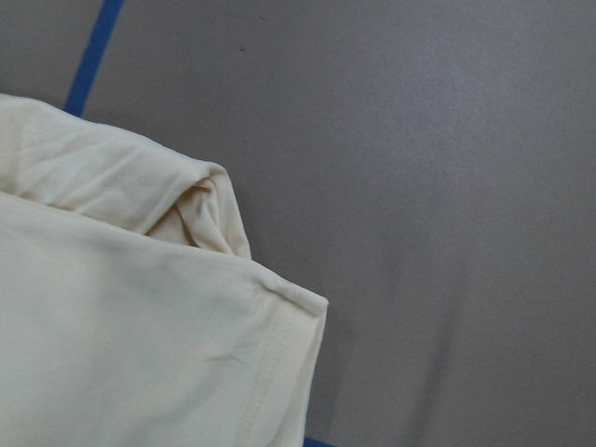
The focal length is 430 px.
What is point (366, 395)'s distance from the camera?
218mm

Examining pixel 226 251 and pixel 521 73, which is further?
pixel 521 73

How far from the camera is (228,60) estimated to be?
0.23 m

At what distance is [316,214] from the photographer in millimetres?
227

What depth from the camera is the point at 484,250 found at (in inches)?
9.02

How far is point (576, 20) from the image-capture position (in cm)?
24.7

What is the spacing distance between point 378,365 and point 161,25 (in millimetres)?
215

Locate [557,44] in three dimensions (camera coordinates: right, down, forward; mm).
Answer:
(147, -102, 245)

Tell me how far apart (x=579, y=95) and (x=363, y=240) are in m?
0.15

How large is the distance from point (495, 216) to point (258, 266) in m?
0.13

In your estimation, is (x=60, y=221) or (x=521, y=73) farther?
(x=521, y=73)

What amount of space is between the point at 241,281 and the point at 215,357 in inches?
1.59

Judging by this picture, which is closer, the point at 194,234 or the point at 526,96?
the point at 194,234

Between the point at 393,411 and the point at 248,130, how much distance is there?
16.3cm

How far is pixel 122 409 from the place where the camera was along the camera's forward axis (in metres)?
0.21

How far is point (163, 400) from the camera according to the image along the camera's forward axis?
211 millimetres

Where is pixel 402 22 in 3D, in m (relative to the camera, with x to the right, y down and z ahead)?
(0.058, -0.112, 0.241)

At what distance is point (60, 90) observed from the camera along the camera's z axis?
0.751ft

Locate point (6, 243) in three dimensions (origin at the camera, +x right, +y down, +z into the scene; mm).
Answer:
(-144, 11, 211)

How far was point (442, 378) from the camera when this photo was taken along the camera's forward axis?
220mm

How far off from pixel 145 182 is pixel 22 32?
4.49 inches
